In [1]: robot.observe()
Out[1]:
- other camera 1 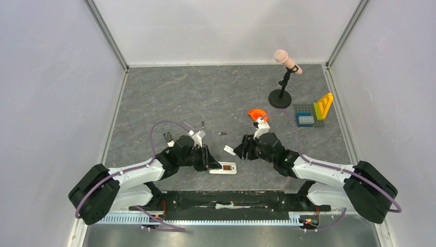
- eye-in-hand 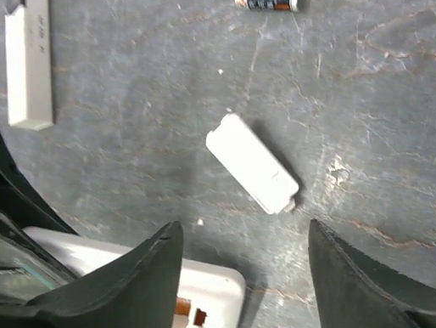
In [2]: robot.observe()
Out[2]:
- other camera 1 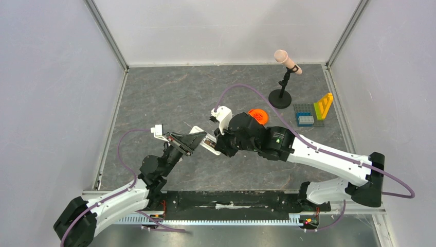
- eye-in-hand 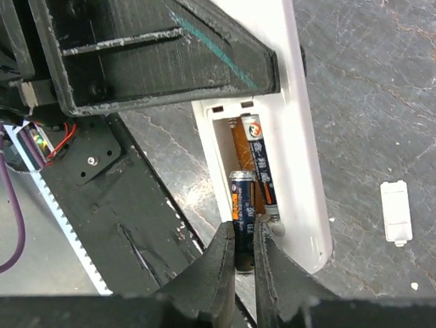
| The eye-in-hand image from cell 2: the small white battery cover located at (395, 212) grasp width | 0.025 m |
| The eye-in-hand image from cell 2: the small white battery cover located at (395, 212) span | 0.061 m |
